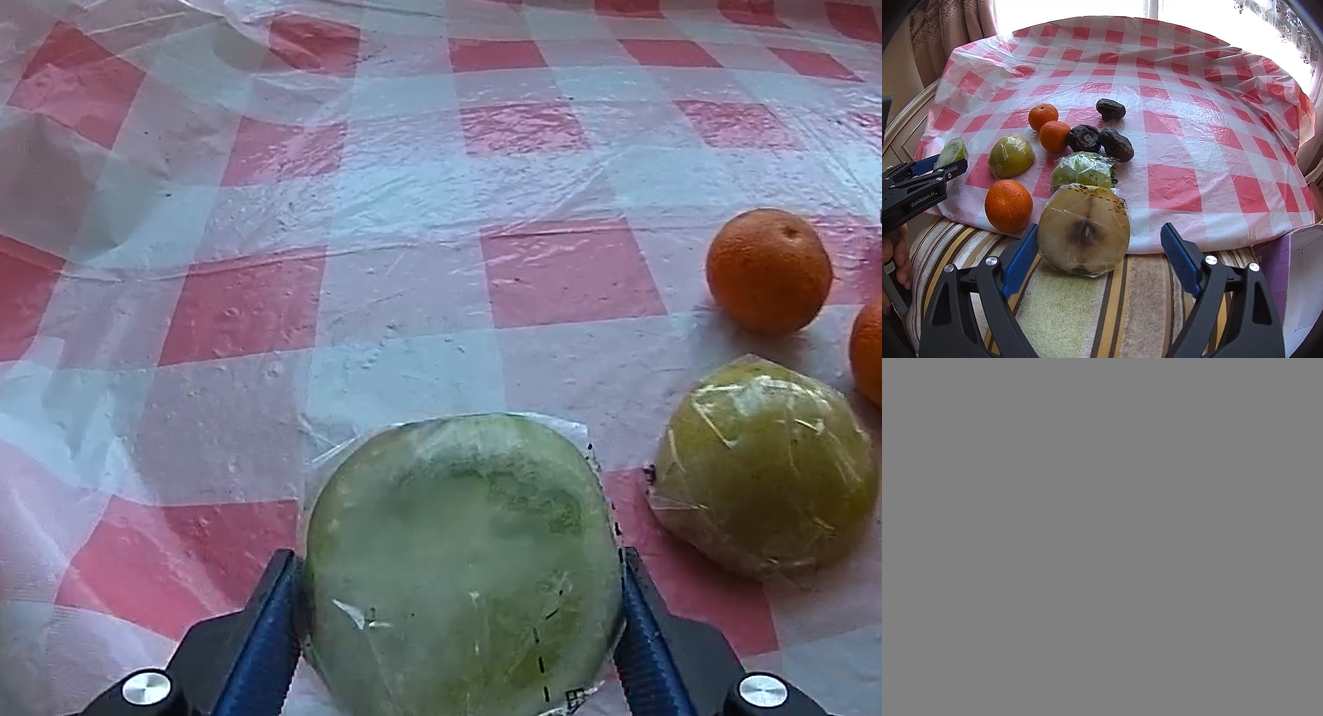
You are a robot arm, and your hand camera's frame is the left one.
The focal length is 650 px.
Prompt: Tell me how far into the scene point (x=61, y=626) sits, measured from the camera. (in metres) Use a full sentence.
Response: Point (x=61, y=626) appears at a camera distance of 0.11 m.

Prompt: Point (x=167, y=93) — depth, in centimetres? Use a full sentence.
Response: Seen from the camera, point (x=167, y=93) lies at a depth of 29 cm.

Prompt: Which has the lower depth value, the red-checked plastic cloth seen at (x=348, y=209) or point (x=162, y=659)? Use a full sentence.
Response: Between point (x=162, y=659) and the red-checked plastic cloth seen at (x=348, y=209), the nearer to the camera turns out to be point (x=162, y=659).

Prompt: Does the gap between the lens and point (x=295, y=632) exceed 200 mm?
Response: No.

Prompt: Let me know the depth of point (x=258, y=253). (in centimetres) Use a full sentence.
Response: In camera coordinates, point (x=258, y=253) has a depth of 24 cm.

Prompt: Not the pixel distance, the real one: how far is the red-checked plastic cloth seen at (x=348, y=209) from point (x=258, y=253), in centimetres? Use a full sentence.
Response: The 3D distance between the red-checked plastic cloth seen at (x=348, y=209) and point (x=258, y=253) comes to 4 cm.

